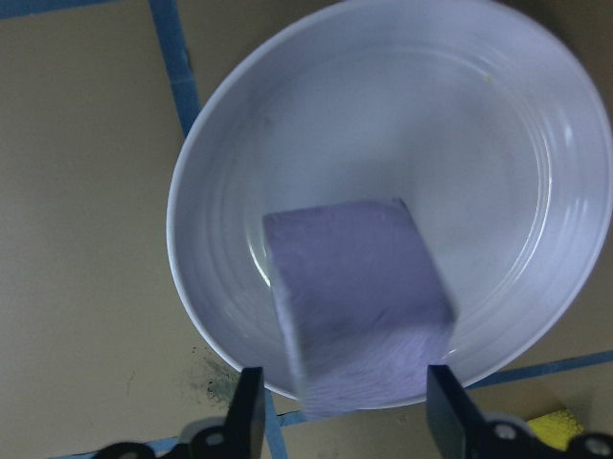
Query: which is nearer, pixel (66, 365) or pixel (354, 65)
Format: JSON
Result: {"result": "pixel (354, 65)"}
Query: what is distance of pixel (380, 136) to the camera
Give it in centimetres. Format: JSON
Result: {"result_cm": 19.9}
Query: What is the depth value of pixel (504, 195)? Give it in centimetres. Format: JSON
Result: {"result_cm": 21.7}
Query: Estimate how far from the lens pixel (216, 268) is. Give it in centimetres. Format: JSON
Result: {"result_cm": 20.7}
Query: What is the distance between the camera and pixel (198, 171)? Give it in centimetres. Format: JSON
Result: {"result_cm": 17.9}
Query: I need the actual distance from pixel (329, 163) to pixel (504, 195), not the on-screen one. Give it in centimetres. Format: JSON
Result: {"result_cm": 8.9}
